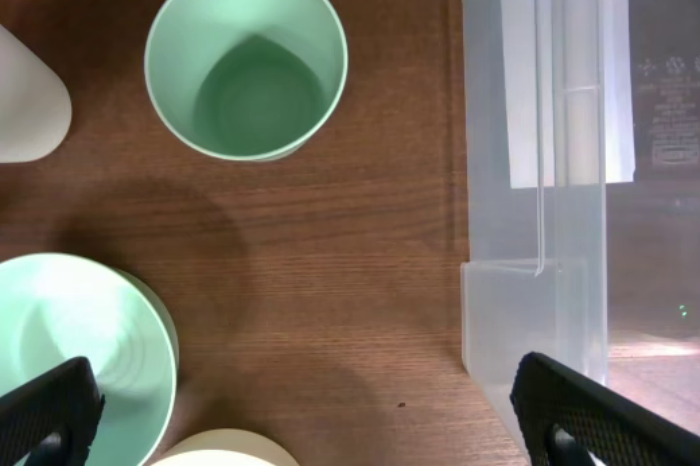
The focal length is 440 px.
Query: If a person looks straight into the lens, is the green cup at <245, 49> on their right side relative to the mint cup at <50, 309>?
Result: no
Query: Were this image turned on its side clockwise, would the mint cup at <50, 309> be shown below or above the green cup at <245, 49>?
Result: above
